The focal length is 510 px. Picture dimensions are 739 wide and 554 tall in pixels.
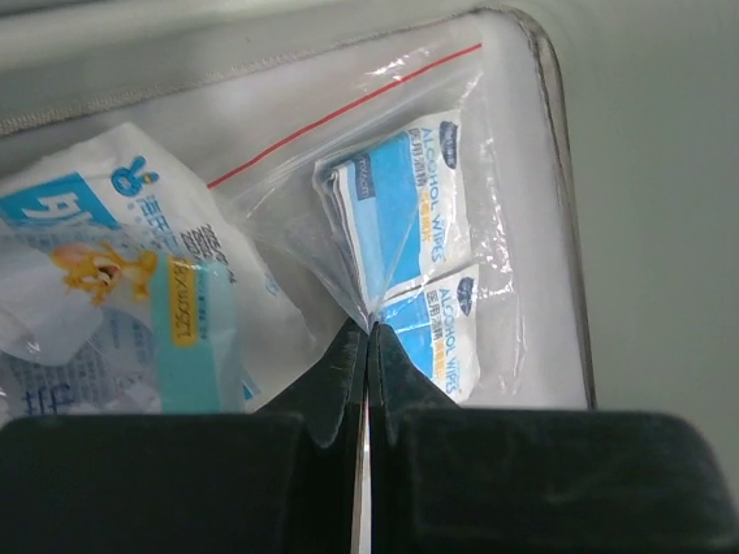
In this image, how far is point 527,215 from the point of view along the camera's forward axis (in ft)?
0.629

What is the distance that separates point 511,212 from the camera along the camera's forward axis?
188mm

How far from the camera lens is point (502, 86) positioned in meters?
0.172

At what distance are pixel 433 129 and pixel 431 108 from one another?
10 mm

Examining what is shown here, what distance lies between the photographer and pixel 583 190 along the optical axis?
189mm

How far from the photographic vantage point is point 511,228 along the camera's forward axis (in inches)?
7.45

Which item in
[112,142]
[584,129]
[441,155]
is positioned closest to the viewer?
[112,142]

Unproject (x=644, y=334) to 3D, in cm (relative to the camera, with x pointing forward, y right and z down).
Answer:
(18.7, 10.2, 2.1)

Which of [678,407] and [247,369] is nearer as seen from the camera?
[247,369]

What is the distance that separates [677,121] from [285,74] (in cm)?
11.3

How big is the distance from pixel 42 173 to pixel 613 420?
0.367ft

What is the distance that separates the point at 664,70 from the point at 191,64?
0.128 m

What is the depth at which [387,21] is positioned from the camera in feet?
0.436

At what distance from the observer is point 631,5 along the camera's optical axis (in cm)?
14.0

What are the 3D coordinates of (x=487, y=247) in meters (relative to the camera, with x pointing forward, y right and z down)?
(0.185, 0.043, -0.011)

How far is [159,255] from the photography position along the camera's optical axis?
0.108 m

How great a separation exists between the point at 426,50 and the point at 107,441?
0.486 ft

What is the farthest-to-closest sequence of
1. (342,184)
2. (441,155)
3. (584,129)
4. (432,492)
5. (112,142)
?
(584,129) → (441,155) → (342,184) → (112,142) → (432,492)

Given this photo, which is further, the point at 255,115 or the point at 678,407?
the point at 678,407

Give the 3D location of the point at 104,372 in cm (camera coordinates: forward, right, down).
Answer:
(10.4, -5.4, 2.0)

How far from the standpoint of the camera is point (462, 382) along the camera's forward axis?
0.181 metres

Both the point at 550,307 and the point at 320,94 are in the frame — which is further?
the point at 550,307

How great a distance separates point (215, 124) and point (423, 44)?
6.7 centimetres
